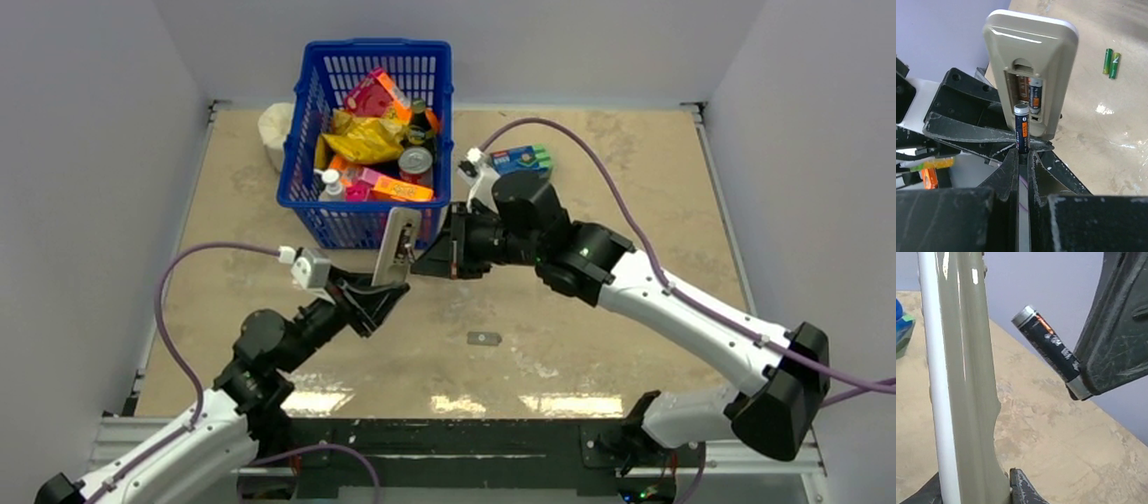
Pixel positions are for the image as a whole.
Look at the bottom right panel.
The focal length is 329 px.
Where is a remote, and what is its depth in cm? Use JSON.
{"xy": [963, 387], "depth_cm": 10.1}
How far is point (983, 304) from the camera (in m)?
0.110
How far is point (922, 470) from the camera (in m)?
0.411
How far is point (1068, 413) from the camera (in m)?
0.680
